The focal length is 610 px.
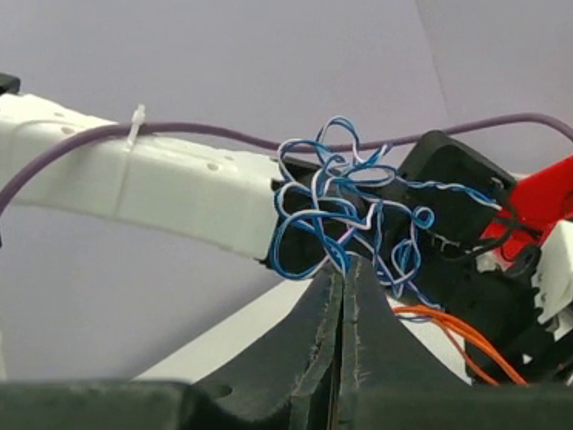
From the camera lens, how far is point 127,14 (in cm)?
75.3

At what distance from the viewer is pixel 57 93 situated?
739 millimetres

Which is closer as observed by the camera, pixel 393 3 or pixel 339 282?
pixel 339 282

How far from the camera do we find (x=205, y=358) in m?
0.81

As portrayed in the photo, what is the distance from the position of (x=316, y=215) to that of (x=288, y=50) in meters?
0.53

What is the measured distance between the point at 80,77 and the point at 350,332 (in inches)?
28.24

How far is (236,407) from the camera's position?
68 mm

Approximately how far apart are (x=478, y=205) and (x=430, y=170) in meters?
0.04

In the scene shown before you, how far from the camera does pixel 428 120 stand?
3.245 ft

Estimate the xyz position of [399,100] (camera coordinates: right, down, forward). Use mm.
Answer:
(181, -182, 955)

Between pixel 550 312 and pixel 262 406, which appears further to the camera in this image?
pixel 550 312

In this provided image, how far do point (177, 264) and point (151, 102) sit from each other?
0.22 meters

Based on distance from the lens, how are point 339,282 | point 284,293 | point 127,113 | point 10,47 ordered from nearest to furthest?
point 339,282 → point 10,47 → point 127,113 → point 284,293

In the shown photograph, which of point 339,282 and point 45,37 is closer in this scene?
point 339,282

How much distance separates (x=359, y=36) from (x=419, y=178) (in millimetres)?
565

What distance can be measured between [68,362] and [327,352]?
2.590 feet

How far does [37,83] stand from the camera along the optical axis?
72.8cm

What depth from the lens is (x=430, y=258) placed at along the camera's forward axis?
40.7 centimetres

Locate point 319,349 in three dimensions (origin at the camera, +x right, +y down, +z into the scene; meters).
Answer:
(0.005, 0.020, 0.092)

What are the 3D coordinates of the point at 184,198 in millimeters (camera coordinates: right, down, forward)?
(-61, -10, 382)

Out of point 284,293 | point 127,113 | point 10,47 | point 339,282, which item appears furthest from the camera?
point 284,293

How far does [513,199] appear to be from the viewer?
72.6cm

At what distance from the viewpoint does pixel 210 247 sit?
2.833 feet
